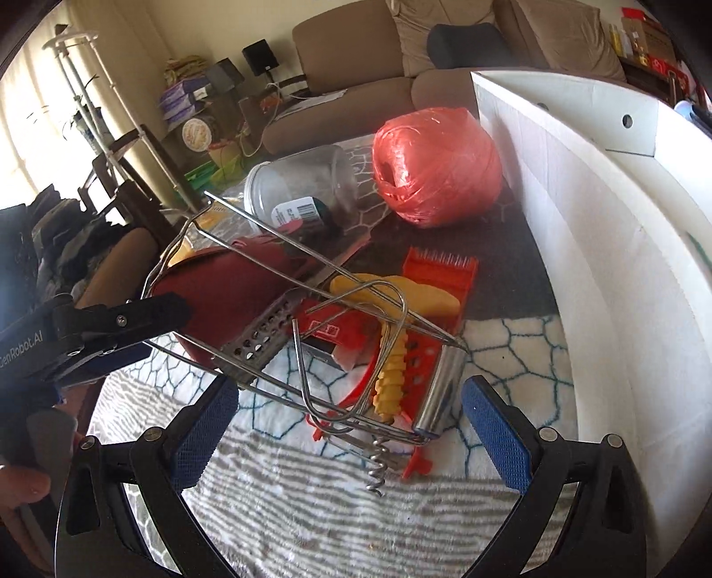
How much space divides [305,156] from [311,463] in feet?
0.78

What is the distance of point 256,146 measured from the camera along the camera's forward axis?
1006 mm

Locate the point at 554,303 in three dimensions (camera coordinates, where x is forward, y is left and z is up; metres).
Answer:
(0.138, -0.129, -0.005)

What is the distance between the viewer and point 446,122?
6.04 inches

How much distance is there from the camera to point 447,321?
0.15 m

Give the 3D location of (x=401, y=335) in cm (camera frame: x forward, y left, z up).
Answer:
(13.8, -2.6, -2.0)

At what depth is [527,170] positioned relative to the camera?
140 mm

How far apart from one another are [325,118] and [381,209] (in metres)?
0.78

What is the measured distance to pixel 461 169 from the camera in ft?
0.51

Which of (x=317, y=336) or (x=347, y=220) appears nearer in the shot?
(x=317, y=336)

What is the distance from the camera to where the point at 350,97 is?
2.624 feet

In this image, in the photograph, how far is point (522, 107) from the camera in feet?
0.35

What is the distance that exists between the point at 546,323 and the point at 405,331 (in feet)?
0.29

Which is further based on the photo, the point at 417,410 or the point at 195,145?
the point at 195,145

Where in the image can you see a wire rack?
(285, 320)

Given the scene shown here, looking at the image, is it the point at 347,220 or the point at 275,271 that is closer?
the point at 275,271

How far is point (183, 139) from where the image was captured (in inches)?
50.28

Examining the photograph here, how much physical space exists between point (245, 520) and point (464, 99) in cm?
101.0
